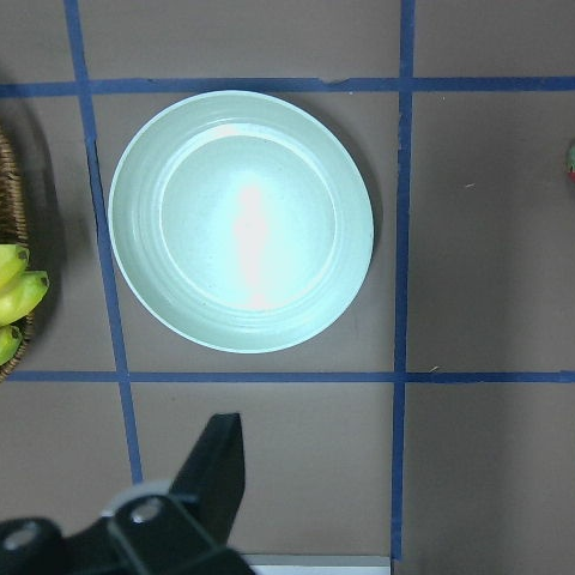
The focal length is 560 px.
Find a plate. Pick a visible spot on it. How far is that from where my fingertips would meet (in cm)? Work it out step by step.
Where the fingertips would meet: pixel (410, 421), depth ≈ 15.9 cm
Plate: pixel (242, 224), depth ≈ 43.7 cm
Ahead = object depth − fingertip depth = 43.7 − 15.9 = 27.8 cm
Right of the fingertips ≈ -11.1 cm
Down from the fingertips ≈ -8.6 cm
Straight-line distance = √(ahead² + right² + down²) = √(27.8² + (-11.1)² + (-8.6)²) = 31.1 cm
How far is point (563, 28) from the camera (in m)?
0.395
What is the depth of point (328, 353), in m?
0.477
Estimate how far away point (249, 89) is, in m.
0.410
